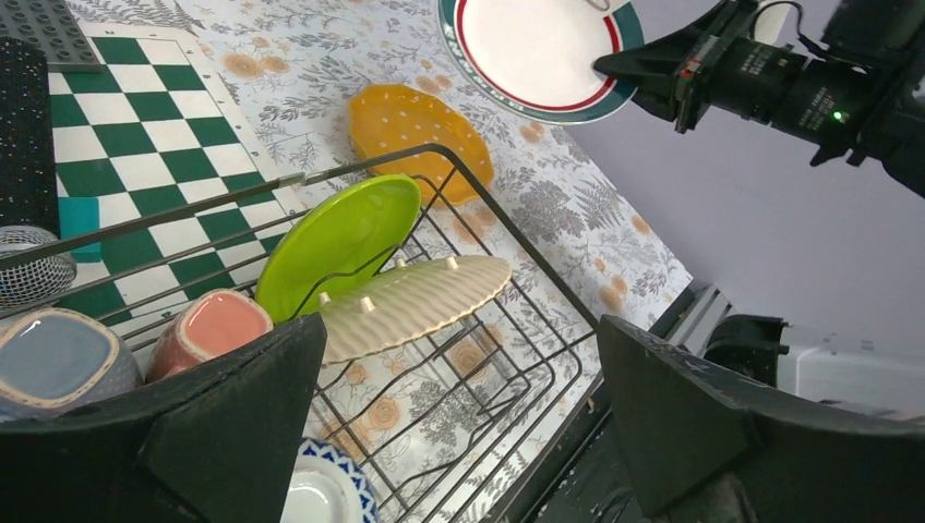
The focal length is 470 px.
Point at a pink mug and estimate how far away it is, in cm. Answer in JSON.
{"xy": [223, 321], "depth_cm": 24.8}
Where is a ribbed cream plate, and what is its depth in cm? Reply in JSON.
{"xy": [419, 296], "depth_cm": 28.9}
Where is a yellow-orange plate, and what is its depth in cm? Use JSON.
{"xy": [399, 119], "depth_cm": 59.7}
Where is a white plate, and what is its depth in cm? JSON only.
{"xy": [528, 44], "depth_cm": 43.4}
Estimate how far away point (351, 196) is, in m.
0.301
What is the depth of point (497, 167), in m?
0.667
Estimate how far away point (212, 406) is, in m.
0.084
